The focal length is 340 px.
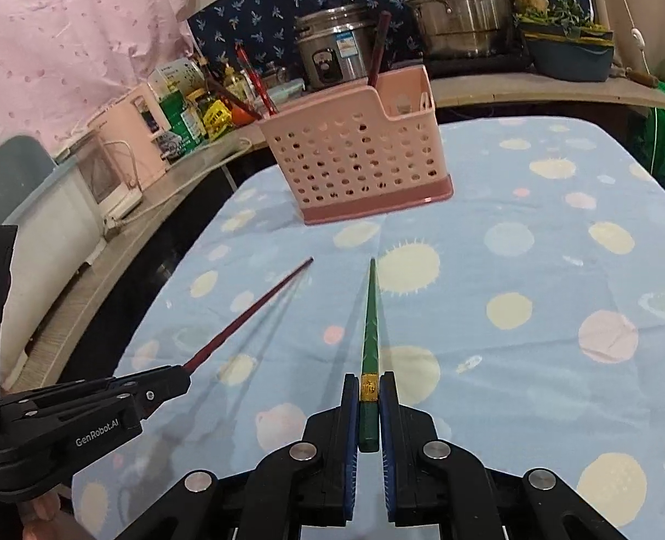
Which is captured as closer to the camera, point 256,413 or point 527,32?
point 256,413

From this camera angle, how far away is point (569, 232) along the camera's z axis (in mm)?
253

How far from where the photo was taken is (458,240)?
299mm

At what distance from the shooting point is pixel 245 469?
20.7 centimetres

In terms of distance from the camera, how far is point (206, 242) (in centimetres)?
50.7

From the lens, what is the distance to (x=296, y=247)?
0.391 m

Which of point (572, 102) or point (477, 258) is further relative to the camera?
point (572, 102)

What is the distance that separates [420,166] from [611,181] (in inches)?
9.07

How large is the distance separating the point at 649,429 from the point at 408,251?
25.1 cm

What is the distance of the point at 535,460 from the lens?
142 millimetres

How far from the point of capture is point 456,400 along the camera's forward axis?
0.192 meters

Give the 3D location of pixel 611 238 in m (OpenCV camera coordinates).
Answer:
(0.248, -0.036, 0.229)

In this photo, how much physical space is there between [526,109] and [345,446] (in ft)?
2.355

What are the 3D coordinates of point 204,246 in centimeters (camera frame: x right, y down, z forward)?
(-19.7, -3.9, 49.6)

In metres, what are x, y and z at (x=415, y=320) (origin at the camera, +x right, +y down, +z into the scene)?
(0.063, 0.039, 0.252)

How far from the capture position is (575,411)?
151 mm

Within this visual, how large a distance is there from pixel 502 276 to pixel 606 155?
0.971 ft

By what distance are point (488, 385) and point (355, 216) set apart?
9.89 inches

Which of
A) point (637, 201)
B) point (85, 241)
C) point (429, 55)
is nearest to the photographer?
point (637, 201)

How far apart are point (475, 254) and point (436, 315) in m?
0.073

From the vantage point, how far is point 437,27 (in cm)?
64.4

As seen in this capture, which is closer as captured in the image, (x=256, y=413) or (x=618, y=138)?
(x=256, y=413)

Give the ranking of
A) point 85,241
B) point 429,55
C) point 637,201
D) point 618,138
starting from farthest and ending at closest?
point 429,55 > point 618,138 > point 85,241 > point 637,201
